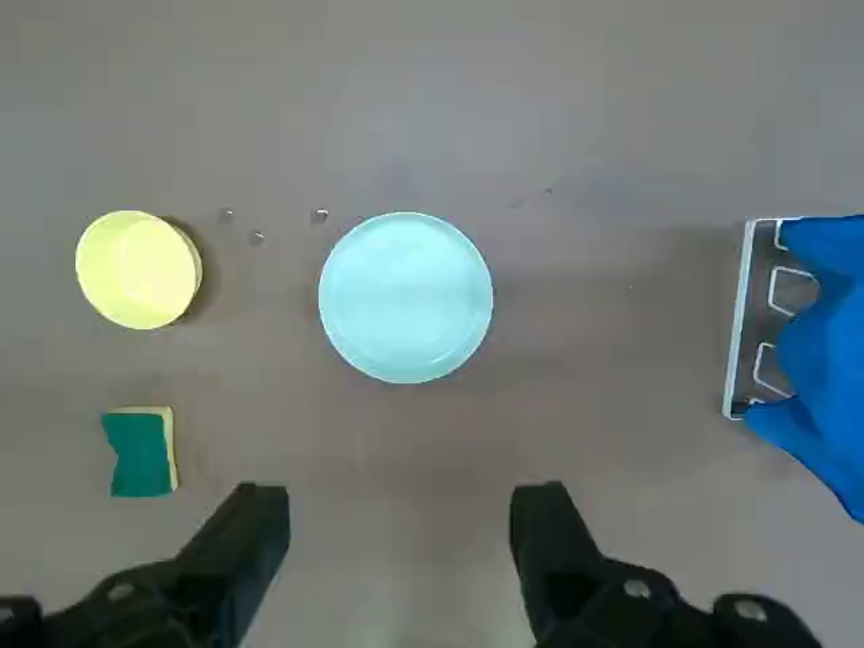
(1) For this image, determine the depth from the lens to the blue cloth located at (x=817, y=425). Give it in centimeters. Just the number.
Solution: 47.5
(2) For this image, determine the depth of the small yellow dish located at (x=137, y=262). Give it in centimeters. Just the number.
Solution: 55.4
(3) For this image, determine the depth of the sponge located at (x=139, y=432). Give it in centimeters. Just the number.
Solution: 58.7
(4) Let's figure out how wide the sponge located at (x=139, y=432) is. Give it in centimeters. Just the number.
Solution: 6.5
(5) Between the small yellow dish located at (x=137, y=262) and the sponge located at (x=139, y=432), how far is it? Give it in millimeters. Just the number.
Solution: 192
